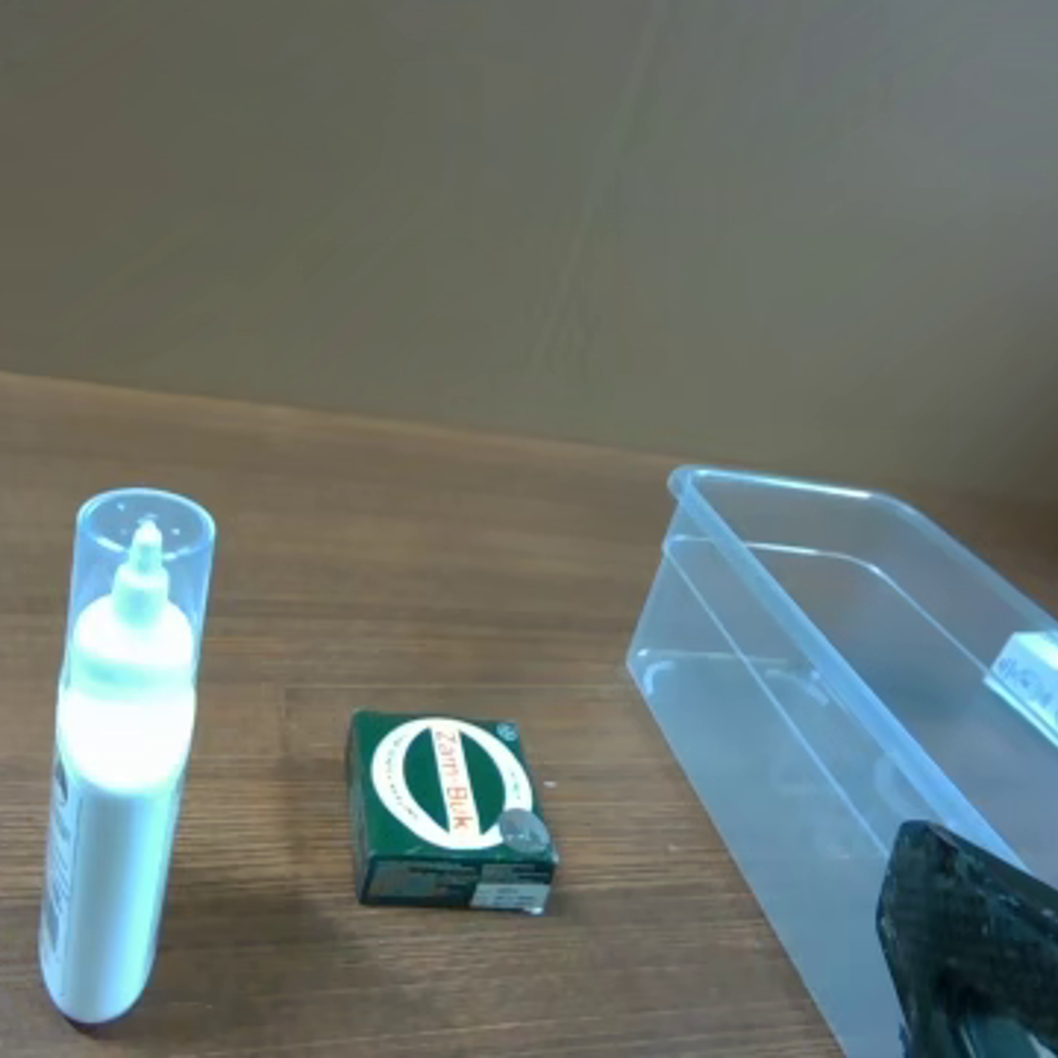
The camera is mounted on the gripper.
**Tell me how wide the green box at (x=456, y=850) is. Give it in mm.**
63mm.

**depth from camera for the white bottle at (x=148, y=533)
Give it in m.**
0.207m.

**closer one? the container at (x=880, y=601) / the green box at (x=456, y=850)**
The green box.

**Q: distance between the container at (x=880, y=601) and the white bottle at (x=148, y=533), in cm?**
36.5cm.

